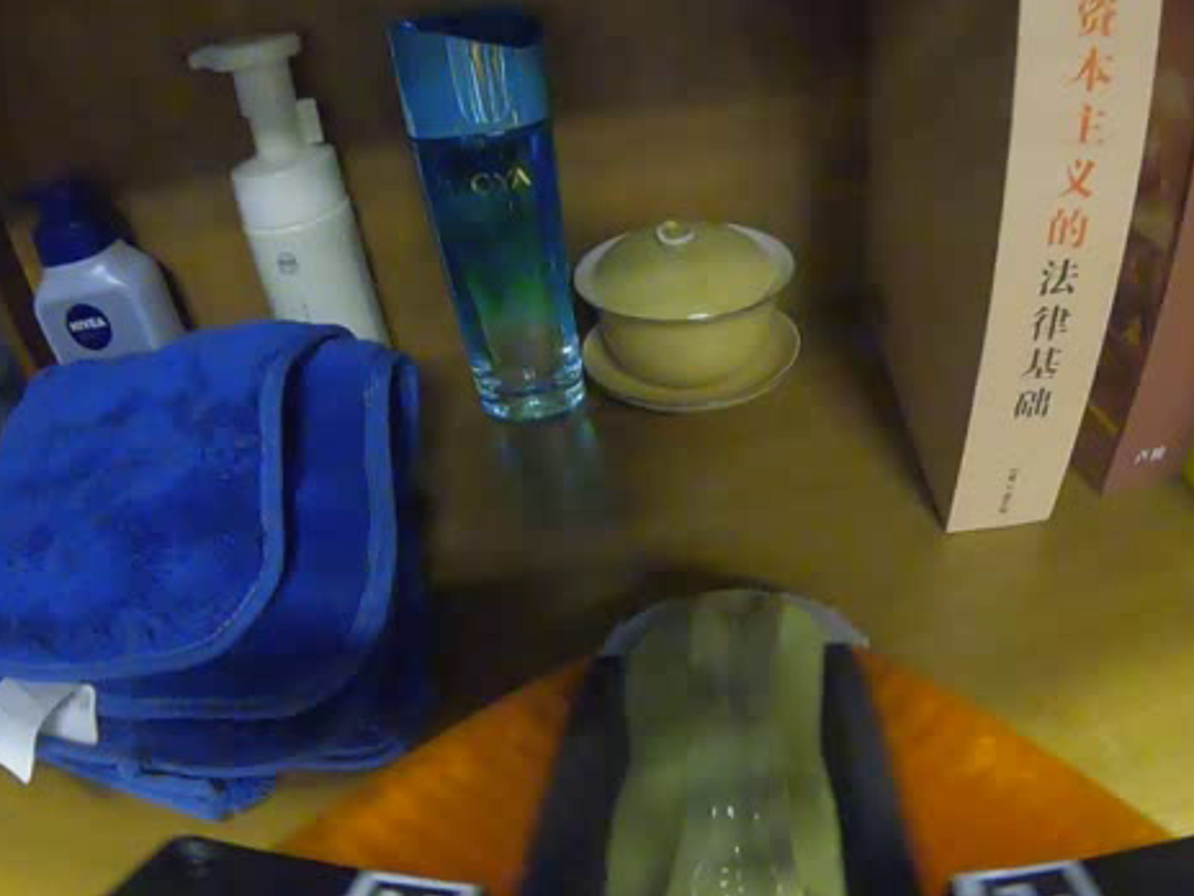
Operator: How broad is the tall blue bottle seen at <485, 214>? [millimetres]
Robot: About 48 mm across.
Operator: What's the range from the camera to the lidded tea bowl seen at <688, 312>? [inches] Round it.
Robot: I'd estimate 12 in.
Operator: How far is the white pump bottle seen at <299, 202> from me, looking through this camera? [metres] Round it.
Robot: Roughly 0.29 m.
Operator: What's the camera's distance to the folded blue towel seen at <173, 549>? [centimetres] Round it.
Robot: It's roughly 18 cm from the lens.
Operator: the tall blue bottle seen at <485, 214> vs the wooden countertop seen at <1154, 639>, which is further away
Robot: The farther one is the tall blue bottle.
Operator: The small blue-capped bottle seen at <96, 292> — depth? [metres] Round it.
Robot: It's roughly 0.28 m from the lens.
